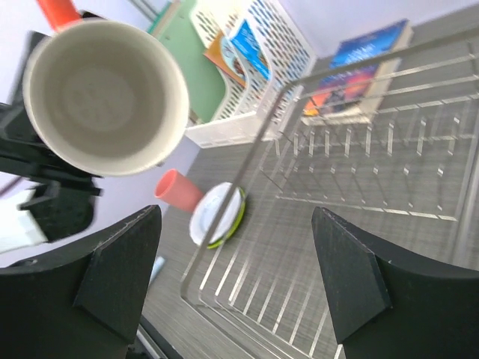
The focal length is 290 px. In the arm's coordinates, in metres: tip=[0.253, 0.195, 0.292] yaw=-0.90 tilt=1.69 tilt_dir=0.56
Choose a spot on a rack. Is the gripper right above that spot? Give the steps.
Rack: pixel (359, 172)
Going straight down, the gripper lands at: (425, 356)
Error right in the image ≈ 0.021 m, after correcting for the viewing angle (in raw pixels, the point is left of the landing spot)
Error up in the image ≈ 0.248 m
Image right, in the arm's axes = (cos(yaw), sin(yaw)) = (cos(-0.90), sin(-0.90)) = (0.622, -0.783)
Image up, in the arm's axes = (-sin(yaw), cos(yaw)) = (0.783, 0.622)
Move = error right × image right + error up × image up = 0.021 × (0.622, -0.783) + 0.248 × (0.783, 0.622) = (0.207, 0.138) m
New position = tip + move = (0.253, 0.195) + (0.207, 0.138) = (0.460, 0.333) m
Distance to move = √(0.207² + 0.138²) = 0.249 m
Lined up (within 0.02 m)? 0.249 ≥ 0.02, so no
